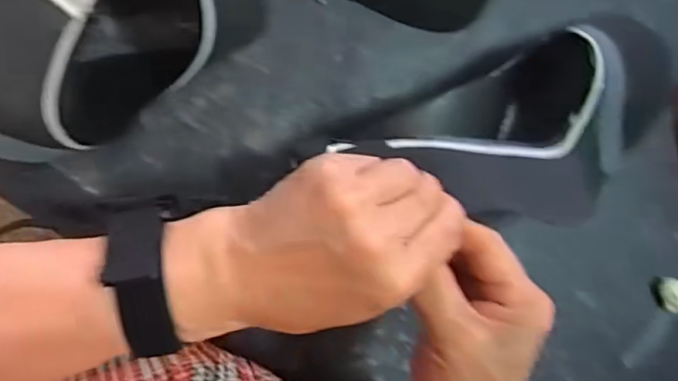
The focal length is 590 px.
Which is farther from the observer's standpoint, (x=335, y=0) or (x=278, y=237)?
(x=335, y=0)

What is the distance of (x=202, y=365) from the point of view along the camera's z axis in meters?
0.368

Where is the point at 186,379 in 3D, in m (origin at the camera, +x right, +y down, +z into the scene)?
(-0.092, 0.115, 0.353)

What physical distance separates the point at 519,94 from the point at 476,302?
17.7cm

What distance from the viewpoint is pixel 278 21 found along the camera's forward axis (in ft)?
1.270

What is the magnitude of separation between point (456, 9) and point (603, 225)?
179 millimetres

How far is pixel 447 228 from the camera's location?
26.0 centimetres

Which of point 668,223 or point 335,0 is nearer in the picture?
point 335,0

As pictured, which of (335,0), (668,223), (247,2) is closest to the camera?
(247,2)

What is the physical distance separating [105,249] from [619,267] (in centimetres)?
35.3

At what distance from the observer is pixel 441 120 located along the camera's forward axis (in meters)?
0.356

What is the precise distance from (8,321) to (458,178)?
1.072 ft

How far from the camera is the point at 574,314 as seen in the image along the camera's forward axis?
43.9 centimetres

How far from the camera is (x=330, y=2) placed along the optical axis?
396 millimetres

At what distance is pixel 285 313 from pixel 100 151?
0.183 meters

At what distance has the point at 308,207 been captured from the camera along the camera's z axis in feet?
0.773

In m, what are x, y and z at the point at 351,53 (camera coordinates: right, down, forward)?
(0.008, -0.093, 0.404)

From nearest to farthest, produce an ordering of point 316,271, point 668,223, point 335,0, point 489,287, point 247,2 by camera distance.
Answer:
point 316,271
point 489,287
point 247,2
point 335,0
point 668,223

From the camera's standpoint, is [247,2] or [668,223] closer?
[247,2]

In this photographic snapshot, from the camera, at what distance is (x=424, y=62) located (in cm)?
40.8

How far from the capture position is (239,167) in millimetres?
388

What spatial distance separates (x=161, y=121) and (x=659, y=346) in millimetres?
395

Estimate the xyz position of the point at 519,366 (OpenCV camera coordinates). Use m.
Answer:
(0.083, 0.082, 0.282)
